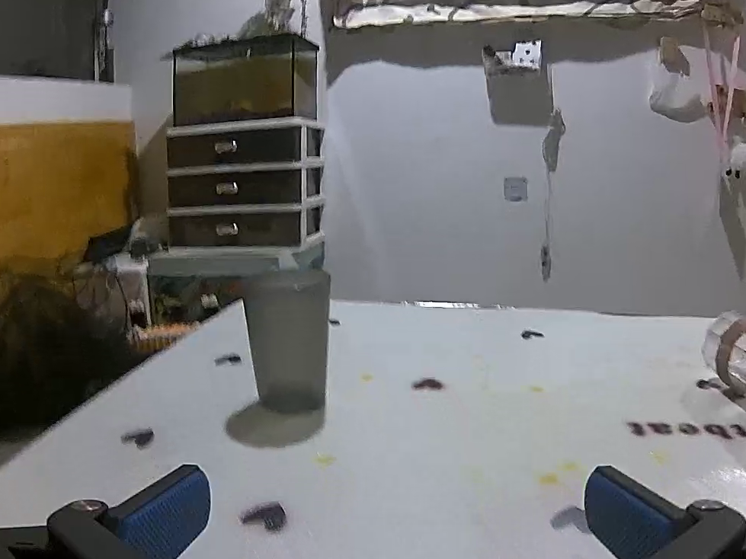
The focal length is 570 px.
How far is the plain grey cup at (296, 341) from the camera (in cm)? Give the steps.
Real size ≈ 6.4 cm
Opposite edges: (249, 341), (327, 341)
Size in pixels = 327 − 249 = 78 px
Distance from the camera = focal length × real size / size in pixels = 570 × 6.4 / 78 = 46.8 cm
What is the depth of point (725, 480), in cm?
36.1
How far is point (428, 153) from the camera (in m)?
1.316
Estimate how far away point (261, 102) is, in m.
1.153
